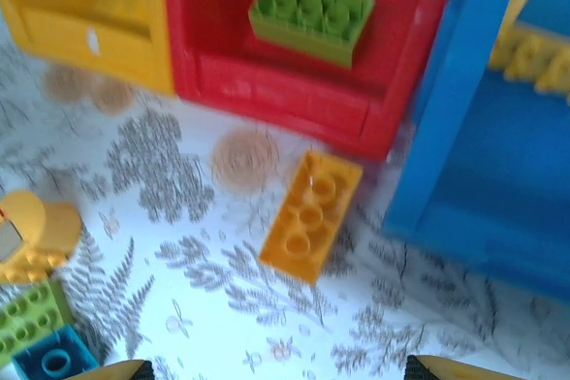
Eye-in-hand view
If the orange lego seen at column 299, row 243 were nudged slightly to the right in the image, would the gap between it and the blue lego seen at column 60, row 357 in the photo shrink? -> no
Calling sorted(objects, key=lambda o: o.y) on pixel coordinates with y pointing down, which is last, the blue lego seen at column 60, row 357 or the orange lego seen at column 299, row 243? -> the blue lego
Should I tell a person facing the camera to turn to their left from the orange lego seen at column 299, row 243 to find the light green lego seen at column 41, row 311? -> no
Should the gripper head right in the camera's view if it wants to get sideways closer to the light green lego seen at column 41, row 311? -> no
